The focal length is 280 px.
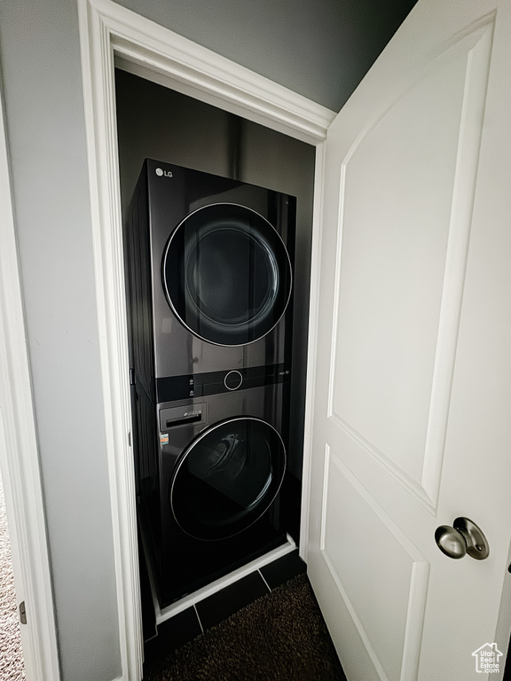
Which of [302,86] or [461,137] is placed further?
[302,86]

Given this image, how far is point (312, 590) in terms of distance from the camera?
1300mm

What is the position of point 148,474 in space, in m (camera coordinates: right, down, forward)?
(-0.53, 0.67, 1.37)

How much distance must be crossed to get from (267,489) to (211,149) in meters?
1.93

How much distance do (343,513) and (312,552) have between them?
455 millimetres

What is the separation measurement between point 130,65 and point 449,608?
5.27ft

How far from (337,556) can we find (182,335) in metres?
1.03

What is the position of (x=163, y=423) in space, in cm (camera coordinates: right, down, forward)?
(-34, 31, 102)

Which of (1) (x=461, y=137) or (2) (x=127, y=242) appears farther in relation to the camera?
(2) (x=127, y=242)

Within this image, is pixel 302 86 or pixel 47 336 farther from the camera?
pixel 302 86

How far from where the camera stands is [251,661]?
41.4 inches

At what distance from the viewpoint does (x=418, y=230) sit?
68 cm

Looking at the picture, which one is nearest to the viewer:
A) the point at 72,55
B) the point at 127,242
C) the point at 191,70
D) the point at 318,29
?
the point at 72,55

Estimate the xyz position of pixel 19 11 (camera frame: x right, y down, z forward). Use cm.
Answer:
(-52, -73, 62)

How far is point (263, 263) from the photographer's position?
1.14 meters

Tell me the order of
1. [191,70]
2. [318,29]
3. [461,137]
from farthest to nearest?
[318,29], [191,70], [461,137]

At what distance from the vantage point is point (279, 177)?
1817 mm

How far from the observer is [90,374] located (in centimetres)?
79

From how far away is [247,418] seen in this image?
3.95 ft

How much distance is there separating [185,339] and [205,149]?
1312 millimetres

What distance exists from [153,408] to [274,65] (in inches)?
49.5

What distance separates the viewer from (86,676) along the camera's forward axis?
898 millimetres

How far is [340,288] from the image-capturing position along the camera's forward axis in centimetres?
104
